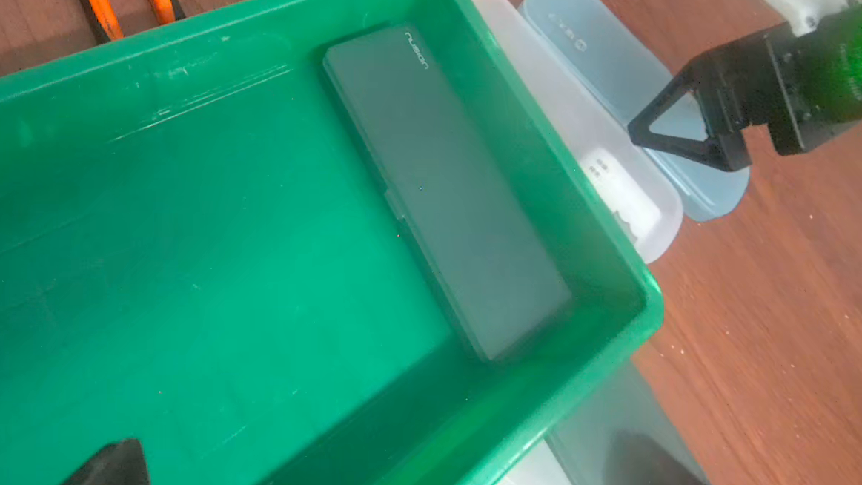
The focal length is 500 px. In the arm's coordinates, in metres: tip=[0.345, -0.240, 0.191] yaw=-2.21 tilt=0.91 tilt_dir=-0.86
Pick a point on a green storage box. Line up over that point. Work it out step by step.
Green storage box: at (92, 253)
Going straight down, the gripper lands at: (287, 424)
Offset right in the picture ≈ -0.103 m
Offset up in the picture ≈ 0.074 m
Picture right, in the arm's axes = (cos(yaw), sin(yaw)) = (cos(-2.21), sin(-2.21)) = (-0.597, -0.803)
Picture up, in the arm's axes = (-sin(yaw), cos(yaw)) = (0.803, -0.597)
Move = offset right × picture right + offset up × picture up = -0.103 × (-0.597, -0.803) + 0.074 × (0.803, -0.597) = (0.121, 0.039) m
New position = tip + move = (0.345, -0.240) + (0.121, 0.039) = (0.466, -0.201) m
Length of the move = √(0.121² + 0.039²) = 0.127 m
Lined up to begin with (within 0.02 m)? 0.127 ≥ 0.02, so no
